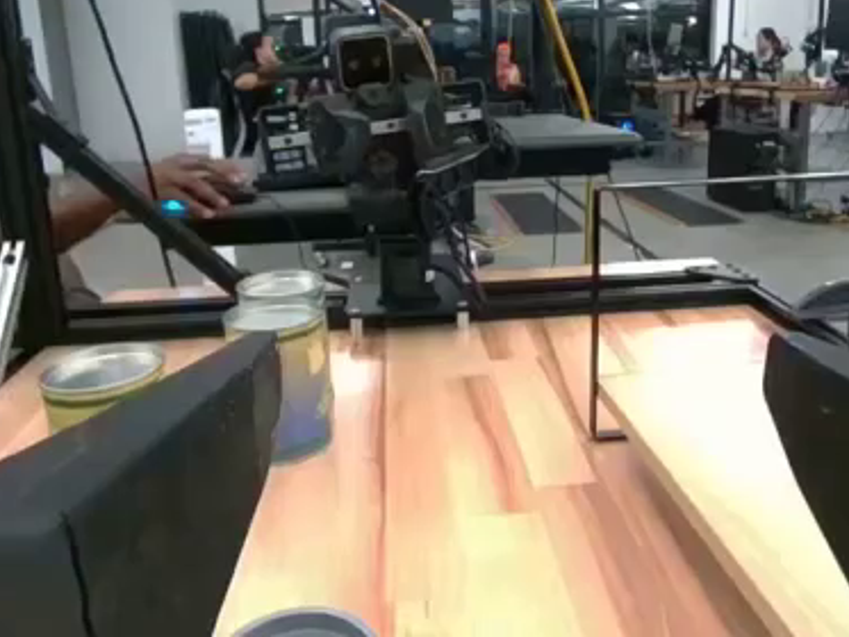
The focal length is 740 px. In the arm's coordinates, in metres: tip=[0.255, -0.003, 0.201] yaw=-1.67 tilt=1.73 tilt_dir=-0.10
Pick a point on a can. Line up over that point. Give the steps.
Can: at (99, 374)
Going straight down, the gripper lands: below the image
Error right in the image ≈ -0.219 m
Error up in the image ≈ 0.283 m
Image right, in the arm's axes = (cos(yaw), sin(yaw)) = (cos(-1.67), sin(-1.67)) = (-0.099, -0.995)
Image up, in the arm's axes = (-sin(yaw), cos(yaw)) = (0.995, -0.099)
Move = error right × image right + error up × image up = -0.219 × (-0.099, -0.995) + 0.283 × (0.995, -0.099) = (0.303, 0.190) m
Goal = tip + move = (0.255, -0.003) + (0.303, 0.190) = (0.558, 0.187) m
Distance to move = √(0.303² + 0.190²) = 0.358 m
Lined up before moving (within 0.02 m)? 0.358 ≥ 0.02, so no
